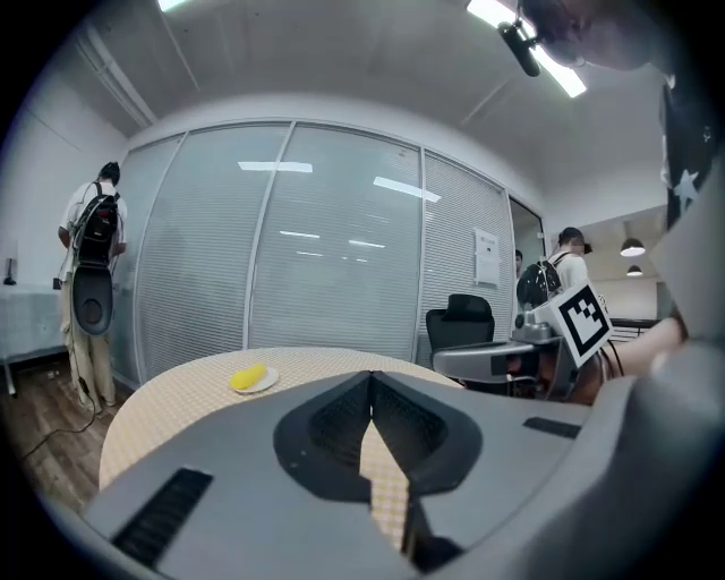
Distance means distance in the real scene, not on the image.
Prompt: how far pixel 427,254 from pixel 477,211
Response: It's about 75.7 cm.

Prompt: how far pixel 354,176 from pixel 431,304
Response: It's about 106.7 cm.

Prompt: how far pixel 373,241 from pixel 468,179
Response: It's about 122.2 cm.

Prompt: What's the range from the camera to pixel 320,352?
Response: Pixel 320,352 sits about 81.4 cm away.

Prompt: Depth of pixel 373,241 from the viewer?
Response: Its depth is about 109.7 cm.

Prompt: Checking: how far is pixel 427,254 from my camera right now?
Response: 117.8 cm.

